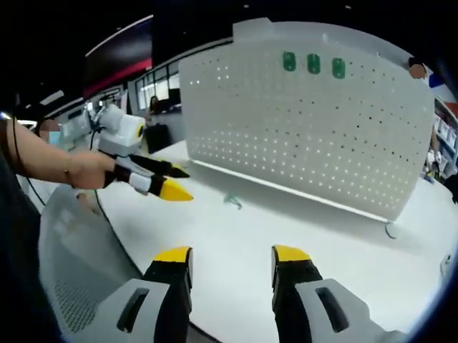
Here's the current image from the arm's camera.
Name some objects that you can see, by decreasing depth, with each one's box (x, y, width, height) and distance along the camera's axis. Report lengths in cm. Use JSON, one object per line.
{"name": "green plastic hook", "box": [223, 194, 19, 16], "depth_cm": 36.9}
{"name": "green oval plastic piece", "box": [283, 51, 13, 20], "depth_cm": 22.3}
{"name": "green oval plastic piece", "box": [307, 54, 14, 20], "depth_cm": 19.7}

